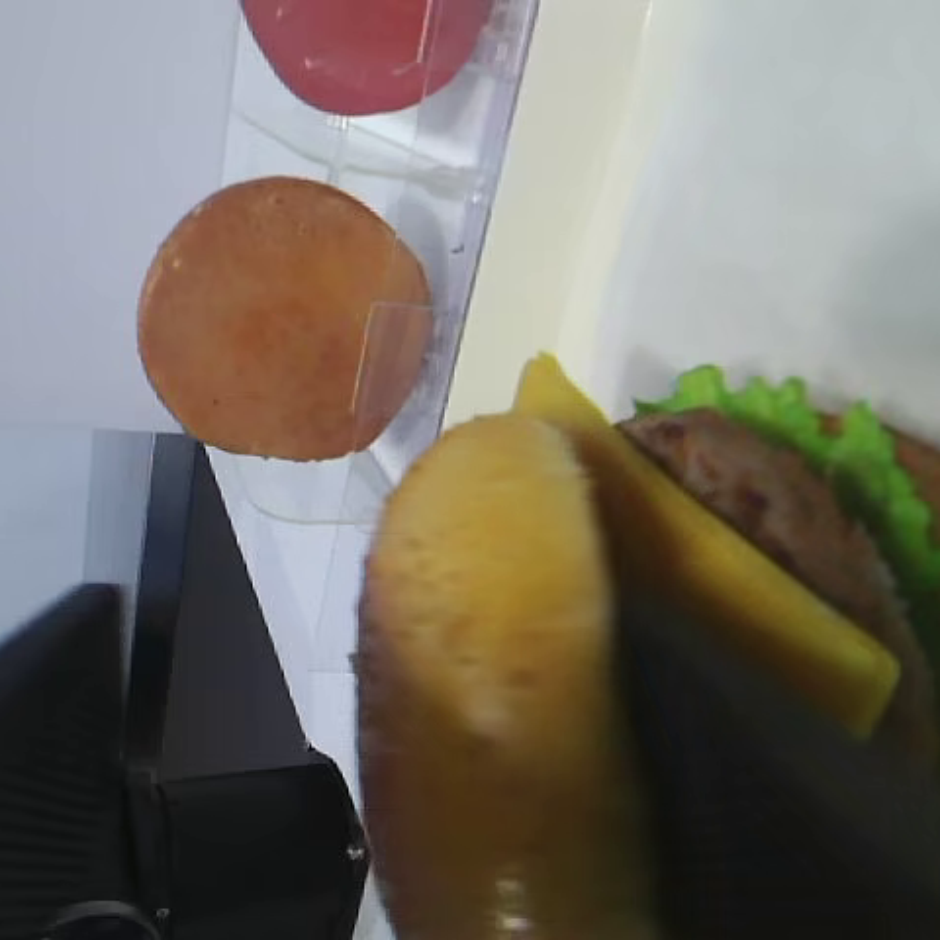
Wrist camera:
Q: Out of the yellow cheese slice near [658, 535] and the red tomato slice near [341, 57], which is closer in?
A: The yellow cheese slice
